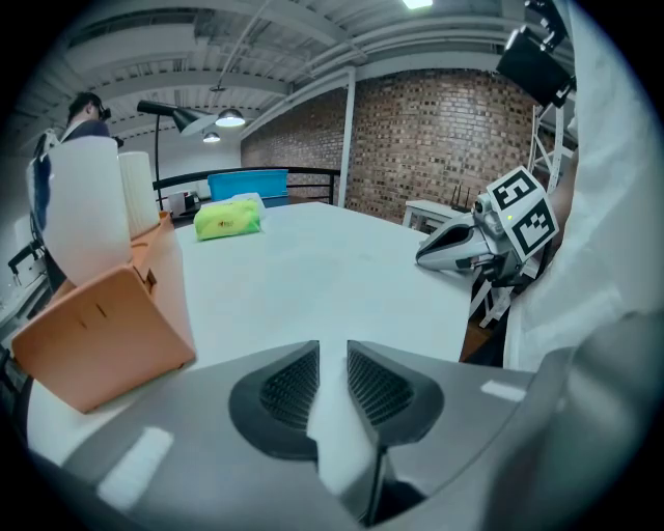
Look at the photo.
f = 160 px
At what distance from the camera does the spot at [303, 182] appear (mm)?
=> It's 2865 millimetres away.
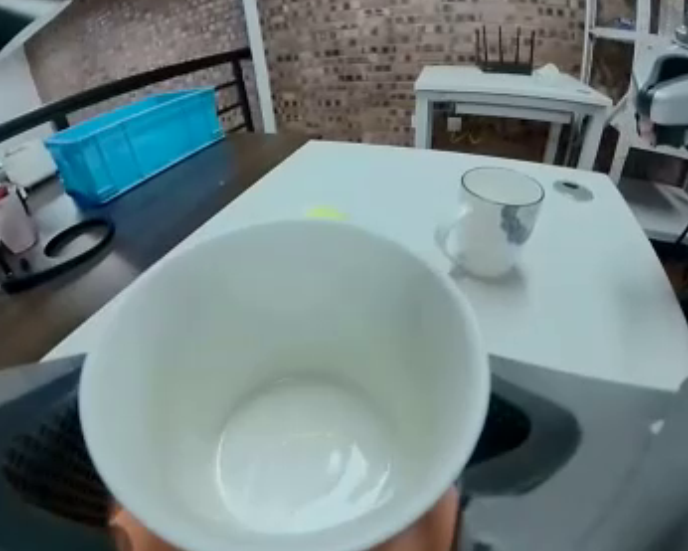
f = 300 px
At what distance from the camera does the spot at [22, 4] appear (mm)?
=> It's 139 millimetres away.
